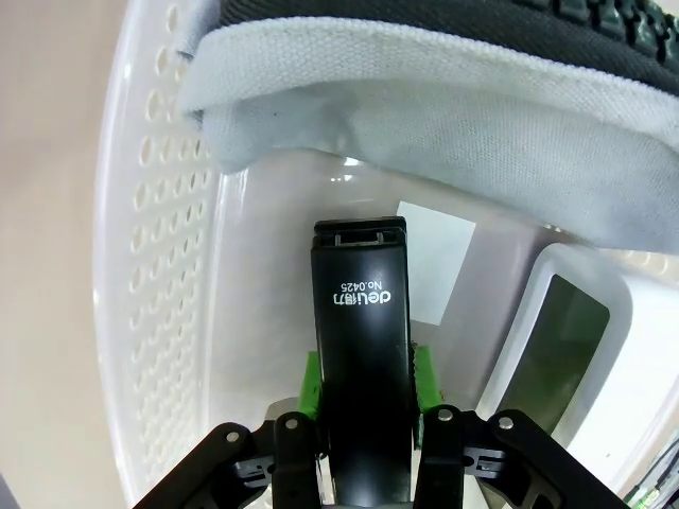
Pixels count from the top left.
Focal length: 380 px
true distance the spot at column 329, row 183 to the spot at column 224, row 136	7.1 cm
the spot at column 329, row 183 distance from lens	15.7 cm
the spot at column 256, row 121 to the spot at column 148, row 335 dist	7.7 cm
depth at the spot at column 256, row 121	9.0 cm
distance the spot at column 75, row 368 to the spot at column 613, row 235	27.5 cm
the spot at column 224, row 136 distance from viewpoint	9.0 cm
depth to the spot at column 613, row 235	11.9 cm
